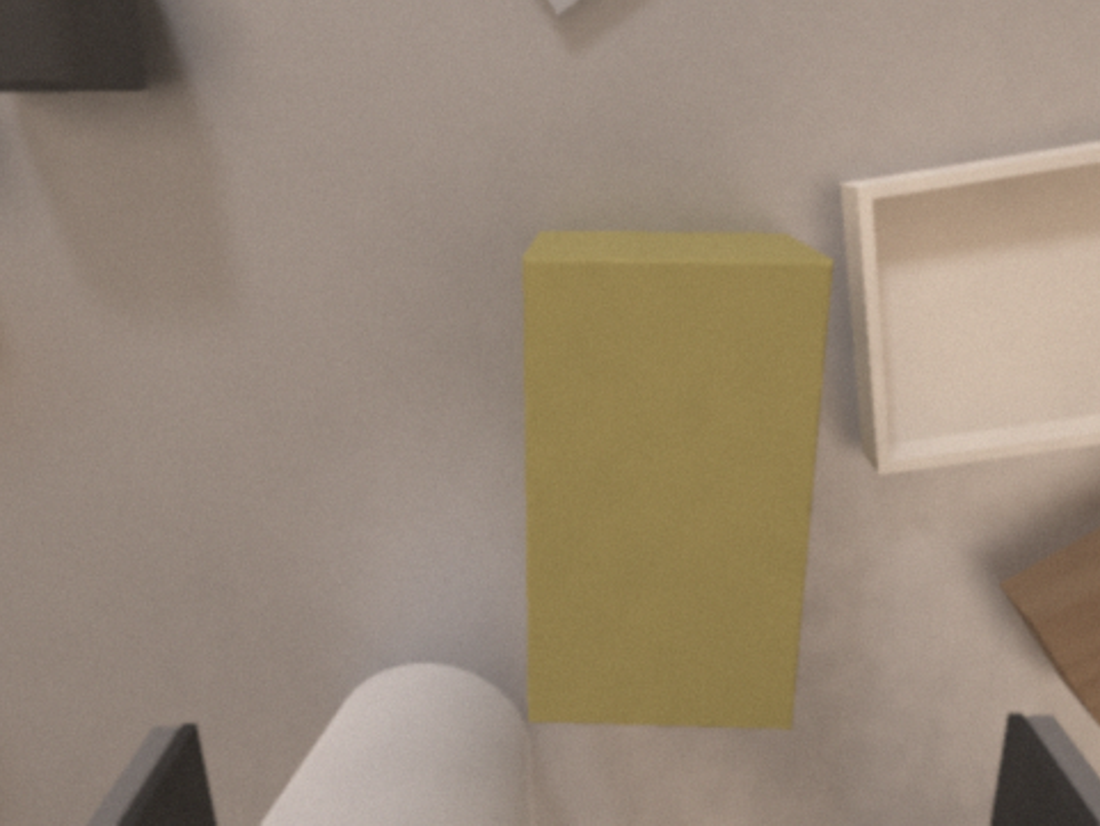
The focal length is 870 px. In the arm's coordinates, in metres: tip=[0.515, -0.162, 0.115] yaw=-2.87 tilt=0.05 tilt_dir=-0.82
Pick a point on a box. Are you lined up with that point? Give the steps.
Box: pixel (668, 472)
Where the gripper would land: (602, 537)
Gap right in the picture ≈ 0.013 m
Gap up in the picture ≈ 0.014 m
Picture right, in the arm's axes = (cos(yaw), sin(yaw)) = (cos(-2.87), sin(-2.87)) = (-0.963, -0.268)
Picture up, in the arm's axes = (-sin(yaw), cos(yaw)) = (0.268, -0.963)
Move = gap right × picture right + gap up × picture up = 0.013 × (-0.963, -0.268) + 0.014 × (0.268, -0.963) = (-0.009, -0.017) m
Target = tip + move = (0.515, -0.162) + (-0.009, -0.017) = (0.506, -0.179) m
Length of the move = √((-0.009)² + (-0.017)²) = 0.019 m
Lined up (within 0.02 m)? 0.019 < 0.02, so yes
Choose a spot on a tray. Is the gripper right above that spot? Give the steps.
Tray: pixel (1007, 305)
Where the gripper would land: (602, 537)
Gap right in the picture ≈ 0.096 m
Gap up in the picture ≈ 0.038 m
Picture right, in the arm's axes = (cos(yaw), sin(yaw)) = (cos(-2.87), sin(-2.87)) = (-0.963, -0.268)
Picture up, in the arm's axes = (-sin(yaw), cos(yaw)) = (0.268, -0.963)
Move = gap right × picture right + gap up × picture up = 0.096 × (-0.963, -0.268) + 0.038 × (0.268, -0.963) = (-0.082, -0.062) m
Target = tip + move = (0.515, -0.162) + (-0.082, -0.062) = (0.433, -0.224) m
Length of the move = √((-0.082)² + (-0.062)²) = 0.103 m
Lined up (within 0.02 m)? 0.103 ≥ 0.02, so no
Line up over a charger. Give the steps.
Charger: pixel (65, 21)
Where the gripper would land: (602, 537)
Gap right in the picture ≈ -0.102 m
Gap up in the picture ≈ 0.103 m
Picture right, in the arm's axes = (cos(yaw), sin(yaw)) = (cos(-2.87), sin(-2.87)) = (-0.963, -0.268)
Picture up, in the arm's axes = (-sin(yaw), cos(yaw)) = (0.268, -0.963)
Move = gap right × picture right + gap up × picture up = -0.102 × (-0.963, -0.268) + 0.103 × (0.268, -0.963) = (0.126, -0.072) m
Target = tip + move = (0.515, -0.162) + (0.126, -0.072) = (0.641, -0.234) m
Length of the move = √(0.126² + (-0.072)²) = 0.145 m
Lined up to begin with (within 0.02 m)? 0.145 ≥ 0.02, so no
